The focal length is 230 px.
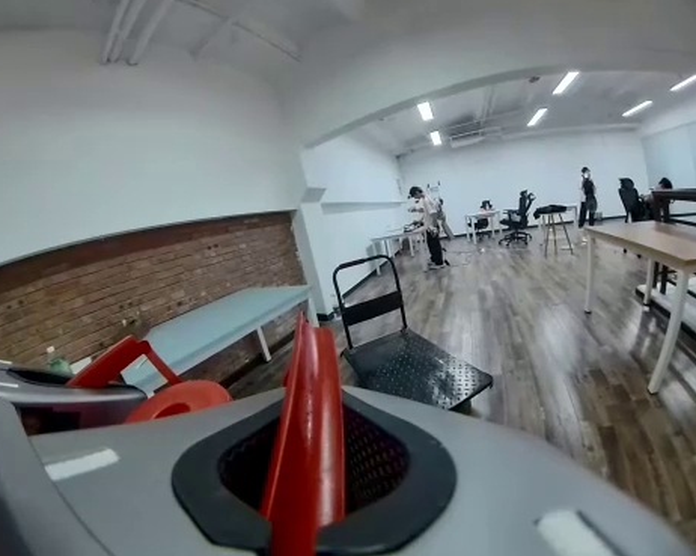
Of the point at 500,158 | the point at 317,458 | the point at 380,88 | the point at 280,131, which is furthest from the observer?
the point at 500,158

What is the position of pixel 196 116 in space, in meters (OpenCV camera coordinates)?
(-1.170, -1.304, 1.325)

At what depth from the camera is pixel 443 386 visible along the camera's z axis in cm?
109.6

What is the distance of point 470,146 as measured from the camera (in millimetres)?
5479

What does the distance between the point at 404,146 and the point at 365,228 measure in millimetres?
3677

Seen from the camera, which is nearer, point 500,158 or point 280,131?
point 280,131

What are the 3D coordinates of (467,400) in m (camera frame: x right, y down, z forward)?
(0.593, 0.587, 0.976)

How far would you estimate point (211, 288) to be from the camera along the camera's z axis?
1571 millimetres

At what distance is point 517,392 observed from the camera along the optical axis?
1082 mm

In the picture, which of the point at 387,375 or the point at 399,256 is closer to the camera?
the point at 387,375

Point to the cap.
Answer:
(181,400)

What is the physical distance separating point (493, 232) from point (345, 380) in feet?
19.218

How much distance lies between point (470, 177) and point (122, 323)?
24.315ft

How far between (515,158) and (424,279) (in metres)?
4.864

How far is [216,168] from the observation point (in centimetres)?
150.9

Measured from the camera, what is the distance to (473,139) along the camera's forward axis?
17.287ft

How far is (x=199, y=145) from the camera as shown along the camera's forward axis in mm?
1371

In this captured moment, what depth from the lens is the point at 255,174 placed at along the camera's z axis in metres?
1.870
